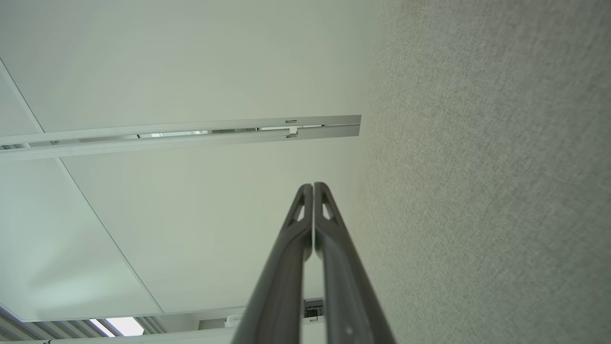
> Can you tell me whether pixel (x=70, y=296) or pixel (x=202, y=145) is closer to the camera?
Pixel (x=202, y=145) is nearer the lens.
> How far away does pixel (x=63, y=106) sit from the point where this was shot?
Roughly 0.532 m.
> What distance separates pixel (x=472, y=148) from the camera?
Estimated at 0.170 m.
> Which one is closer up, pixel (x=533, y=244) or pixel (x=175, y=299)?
pixel (x=533, y=244)
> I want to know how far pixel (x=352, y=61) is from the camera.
Around 0.537 m.
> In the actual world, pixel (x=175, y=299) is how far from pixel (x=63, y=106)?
I'd say 0.822 m.
